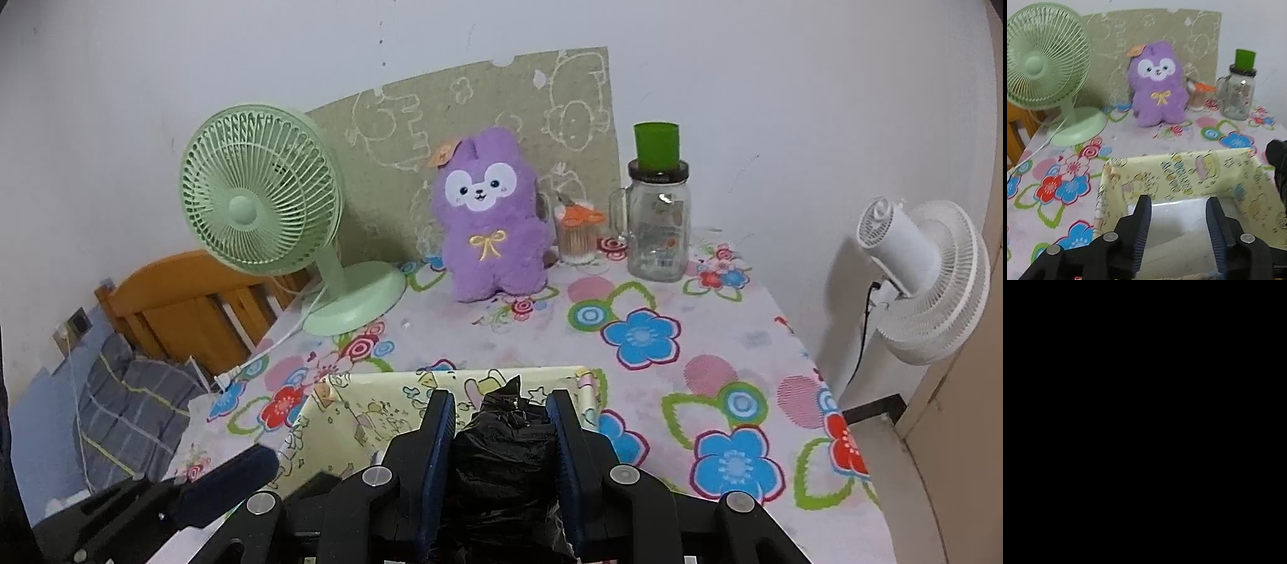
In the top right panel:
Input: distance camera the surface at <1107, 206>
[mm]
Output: I'd say 194 millimetres.
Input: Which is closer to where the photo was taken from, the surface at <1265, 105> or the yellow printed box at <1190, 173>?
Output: Should be the yellow printed box at <1190, 173>.
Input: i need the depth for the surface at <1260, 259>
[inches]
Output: Approximately 2.1 inches.
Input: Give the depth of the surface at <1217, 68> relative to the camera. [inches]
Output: 20.8 inches, roughly.
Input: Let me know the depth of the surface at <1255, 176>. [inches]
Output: It's about 8.3 inches away.
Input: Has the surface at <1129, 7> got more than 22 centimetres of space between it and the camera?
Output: Yes
